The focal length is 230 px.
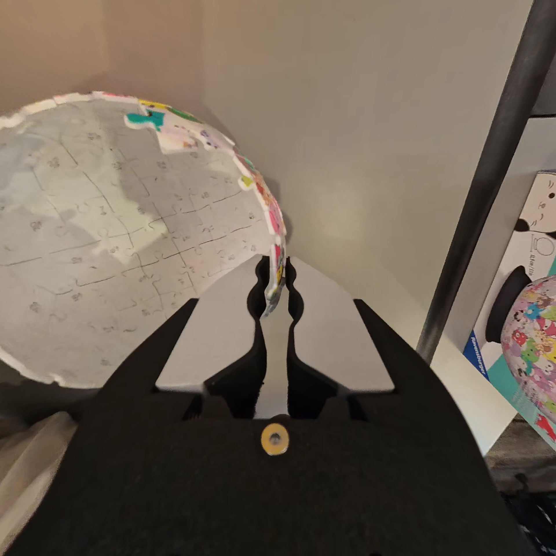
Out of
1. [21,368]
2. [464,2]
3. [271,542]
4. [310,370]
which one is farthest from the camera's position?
[464,2]

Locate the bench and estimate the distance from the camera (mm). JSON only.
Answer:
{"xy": [469, 388], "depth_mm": 297}

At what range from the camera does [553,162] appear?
172mm

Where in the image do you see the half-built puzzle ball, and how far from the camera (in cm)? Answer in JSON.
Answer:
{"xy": [114, 228], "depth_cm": 15.2}

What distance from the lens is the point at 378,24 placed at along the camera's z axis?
13.3 cm

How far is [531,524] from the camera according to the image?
6.663 ft

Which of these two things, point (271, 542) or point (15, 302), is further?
point (15, 302)

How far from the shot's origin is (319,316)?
0.281 feet

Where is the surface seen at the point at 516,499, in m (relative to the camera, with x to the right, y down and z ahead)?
(2.110, 1.957, 2.064)

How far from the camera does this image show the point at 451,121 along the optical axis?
0.516 ft

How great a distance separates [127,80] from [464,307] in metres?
0.328

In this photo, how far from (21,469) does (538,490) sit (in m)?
3.687

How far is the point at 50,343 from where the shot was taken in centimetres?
11.1

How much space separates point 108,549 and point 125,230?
0.161m

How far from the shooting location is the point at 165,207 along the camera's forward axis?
161 mm

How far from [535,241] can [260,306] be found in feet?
0.734

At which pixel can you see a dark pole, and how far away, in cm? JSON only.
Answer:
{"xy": [481, 204], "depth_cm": 18.5}

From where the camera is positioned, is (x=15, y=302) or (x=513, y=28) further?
(x=513, y=28)

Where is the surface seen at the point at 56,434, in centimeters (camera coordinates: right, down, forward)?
(-24.1, 17.1, 25.4)

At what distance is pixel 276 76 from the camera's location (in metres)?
0.142
